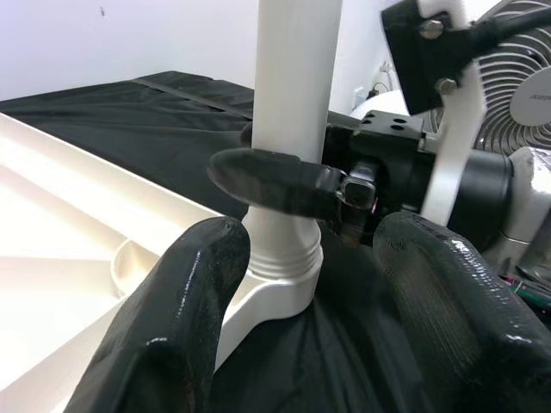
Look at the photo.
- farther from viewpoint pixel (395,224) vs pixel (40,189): Pixel (40,189).
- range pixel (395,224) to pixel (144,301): 0.063 metres.
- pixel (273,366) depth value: 0.189 metres.
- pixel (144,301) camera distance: 0.063 metres.
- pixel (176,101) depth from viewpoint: 0.558 metres.
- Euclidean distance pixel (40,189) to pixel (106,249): 0.097 metres.
